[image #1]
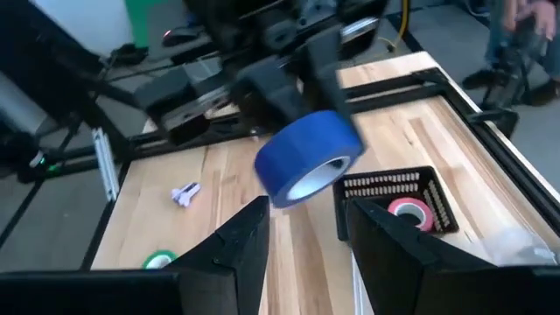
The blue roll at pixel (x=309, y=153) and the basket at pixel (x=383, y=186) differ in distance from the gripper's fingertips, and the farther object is the basket.
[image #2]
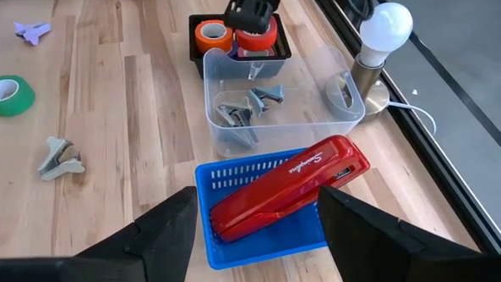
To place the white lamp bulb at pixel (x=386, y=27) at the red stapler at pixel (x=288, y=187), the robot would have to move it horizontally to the left in the image.
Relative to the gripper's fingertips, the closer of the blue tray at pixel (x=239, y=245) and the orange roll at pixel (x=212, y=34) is the blue tray.
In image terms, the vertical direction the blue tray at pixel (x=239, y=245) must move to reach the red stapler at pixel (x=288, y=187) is up.
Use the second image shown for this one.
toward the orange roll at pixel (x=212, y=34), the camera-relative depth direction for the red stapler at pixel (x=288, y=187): farther
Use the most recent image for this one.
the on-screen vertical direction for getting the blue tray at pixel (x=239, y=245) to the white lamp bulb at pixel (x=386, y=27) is up
